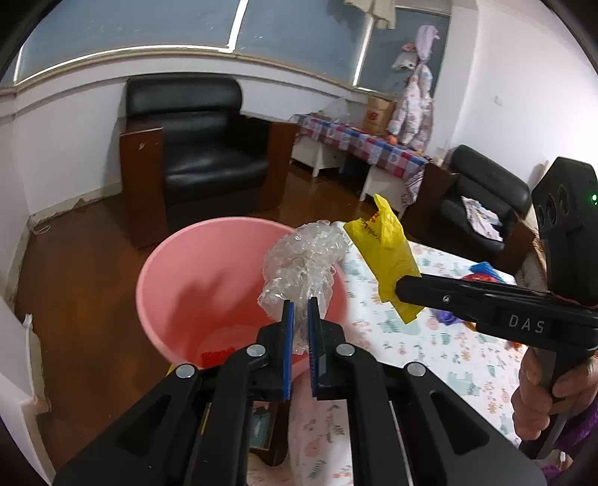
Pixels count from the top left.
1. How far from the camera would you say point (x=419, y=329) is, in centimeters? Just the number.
26.5
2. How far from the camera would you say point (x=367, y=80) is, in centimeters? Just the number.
202.1
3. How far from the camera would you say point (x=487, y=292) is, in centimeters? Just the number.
8.5
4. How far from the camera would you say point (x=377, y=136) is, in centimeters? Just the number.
166.7
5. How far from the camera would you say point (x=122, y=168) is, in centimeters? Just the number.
63.3
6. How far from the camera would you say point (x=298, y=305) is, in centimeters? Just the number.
12.6
